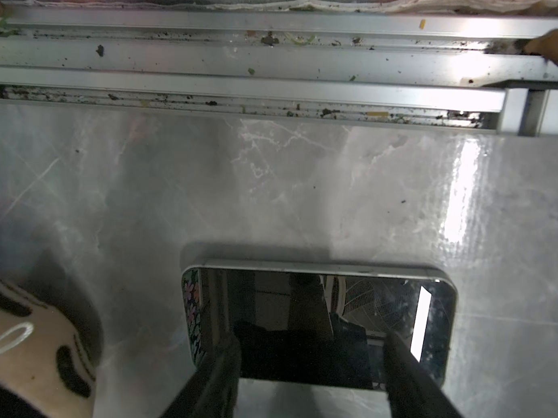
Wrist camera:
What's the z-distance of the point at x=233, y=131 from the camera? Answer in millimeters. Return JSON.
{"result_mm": 140}

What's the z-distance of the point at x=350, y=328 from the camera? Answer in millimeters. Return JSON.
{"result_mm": 147}

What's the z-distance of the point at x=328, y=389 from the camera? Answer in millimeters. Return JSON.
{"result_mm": 174}

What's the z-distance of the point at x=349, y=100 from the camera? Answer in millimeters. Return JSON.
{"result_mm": 140}

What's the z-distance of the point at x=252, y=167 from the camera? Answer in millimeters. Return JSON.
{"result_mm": 143}

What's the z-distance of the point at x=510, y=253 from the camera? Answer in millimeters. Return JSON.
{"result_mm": 125}

